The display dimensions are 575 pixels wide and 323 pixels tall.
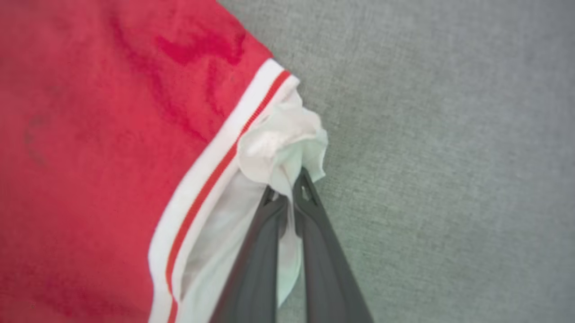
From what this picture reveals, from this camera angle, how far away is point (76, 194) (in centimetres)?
10.0

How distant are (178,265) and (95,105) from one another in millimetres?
83

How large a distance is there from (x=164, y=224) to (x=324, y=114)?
9.0 centimetres

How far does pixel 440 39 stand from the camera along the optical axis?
106 mm

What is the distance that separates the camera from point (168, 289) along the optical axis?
0.10 metres

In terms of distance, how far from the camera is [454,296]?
0.11 metres

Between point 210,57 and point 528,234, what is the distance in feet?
0.61

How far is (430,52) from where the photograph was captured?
10.5cm

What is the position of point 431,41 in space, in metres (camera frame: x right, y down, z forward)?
(0.071, -0.057, 0.105)

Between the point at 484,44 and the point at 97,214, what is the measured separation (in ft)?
0.69

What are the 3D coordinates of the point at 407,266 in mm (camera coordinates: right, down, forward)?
(61, 55, 108)

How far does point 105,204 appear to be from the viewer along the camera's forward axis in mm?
100

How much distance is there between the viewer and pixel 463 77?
106 millimetres

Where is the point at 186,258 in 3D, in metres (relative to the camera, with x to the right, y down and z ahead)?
(-0.045, 0.045, 0.097)

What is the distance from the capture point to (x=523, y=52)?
0.11 m

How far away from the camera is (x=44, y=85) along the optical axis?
97 mm

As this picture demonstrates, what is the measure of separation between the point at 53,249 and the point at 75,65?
3.52 inches

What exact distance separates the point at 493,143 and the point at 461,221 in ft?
0.14
